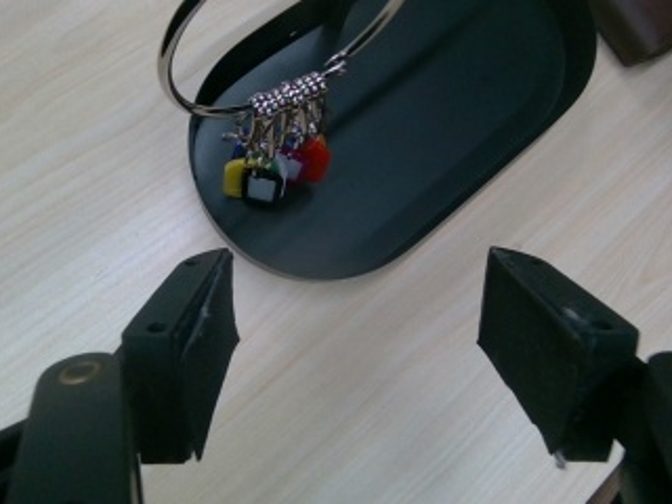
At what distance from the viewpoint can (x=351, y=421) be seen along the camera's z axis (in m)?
0.271

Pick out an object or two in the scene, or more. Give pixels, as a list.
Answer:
- key ring (274, 99)

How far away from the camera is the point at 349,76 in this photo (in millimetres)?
297

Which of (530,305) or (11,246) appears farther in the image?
(11,246)

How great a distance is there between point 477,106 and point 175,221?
0.705 ft

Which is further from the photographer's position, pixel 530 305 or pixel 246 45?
pixel 246 45

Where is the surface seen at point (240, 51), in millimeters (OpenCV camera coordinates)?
(-55, -116, 260)

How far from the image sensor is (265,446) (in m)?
0.258

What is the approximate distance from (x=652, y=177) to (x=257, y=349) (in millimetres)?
309

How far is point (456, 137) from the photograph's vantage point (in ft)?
1.018

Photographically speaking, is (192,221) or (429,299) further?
(429,299)

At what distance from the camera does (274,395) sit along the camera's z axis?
263 millimetres

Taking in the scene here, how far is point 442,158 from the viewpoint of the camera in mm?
306

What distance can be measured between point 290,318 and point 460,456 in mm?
135

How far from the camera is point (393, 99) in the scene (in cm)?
30.3

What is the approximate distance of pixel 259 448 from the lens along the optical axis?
257 mm

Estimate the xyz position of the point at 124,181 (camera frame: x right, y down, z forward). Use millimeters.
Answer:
(-123, -41, 259)

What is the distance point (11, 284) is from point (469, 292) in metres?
0.269
